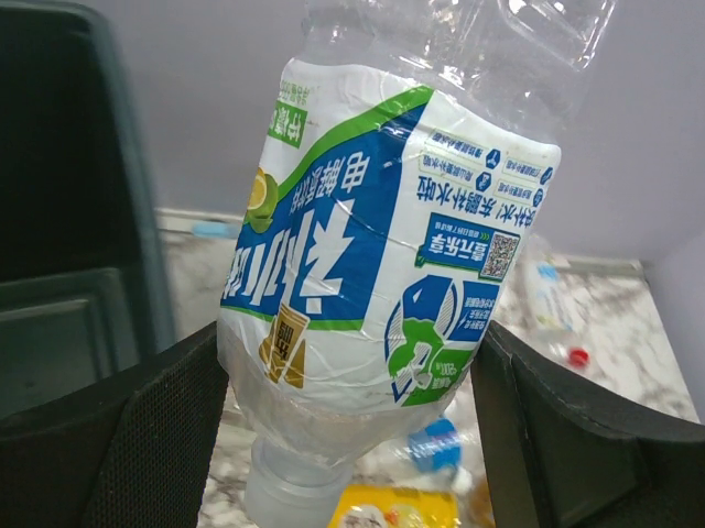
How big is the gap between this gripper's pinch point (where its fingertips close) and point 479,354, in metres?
0.041

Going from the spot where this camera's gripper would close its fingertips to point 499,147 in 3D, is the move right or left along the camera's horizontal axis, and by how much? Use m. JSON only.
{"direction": "right", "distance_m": 0.031}

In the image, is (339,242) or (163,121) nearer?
(339,242)

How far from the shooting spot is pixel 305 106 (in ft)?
0.345

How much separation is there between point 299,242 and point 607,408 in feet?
0.216

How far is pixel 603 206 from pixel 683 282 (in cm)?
29.2

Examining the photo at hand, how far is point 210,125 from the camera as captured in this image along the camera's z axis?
1.795 ft

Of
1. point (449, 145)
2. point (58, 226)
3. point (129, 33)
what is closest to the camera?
point (449, 145)

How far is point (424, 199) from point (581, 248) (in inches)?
33.28

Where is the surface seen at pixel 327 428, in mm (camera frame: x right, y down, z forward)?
(-6, 38, 110)

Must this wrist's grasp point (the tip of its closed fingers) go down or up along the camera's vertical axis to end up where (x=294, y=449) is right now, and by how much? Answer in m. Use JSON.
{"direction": "down", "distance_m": 0.026}

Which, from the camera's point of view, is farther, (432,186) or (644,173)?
(644,173)

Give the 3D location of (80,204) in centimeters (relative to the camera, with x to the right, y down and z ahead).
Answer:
(-27.5, -6.1, 49.4)

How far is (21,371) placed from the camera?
0.527m

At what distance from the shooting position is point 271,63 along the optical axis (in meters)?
0.477

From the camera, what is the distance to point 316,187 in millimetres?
100

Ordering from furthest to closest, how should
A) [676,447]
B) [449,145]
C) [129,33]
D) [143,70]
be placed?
[143,70] → [129,33] → [449,145] → [676,447]

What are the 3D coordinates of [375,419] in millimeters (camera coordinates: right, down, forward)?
(5, 36, 110)

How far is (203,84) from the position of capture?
1.626ft

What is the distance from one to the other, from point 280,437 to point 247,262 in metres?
0.044

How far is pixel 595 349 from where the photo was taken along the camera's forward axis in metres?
0.771

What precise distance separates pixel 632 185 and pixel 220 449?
0.668 m

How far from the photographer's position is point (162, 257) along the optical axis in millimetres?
270

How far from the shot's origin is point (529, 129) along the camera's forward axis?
10.6cm

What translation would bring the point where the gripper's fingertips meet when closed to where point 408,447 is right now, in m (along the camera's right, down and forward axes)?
(0.067, 0.198, 0.412)

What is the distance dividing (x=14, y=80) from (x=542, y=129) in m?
0.406

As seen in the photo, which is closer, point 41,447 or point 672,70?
point 41,447
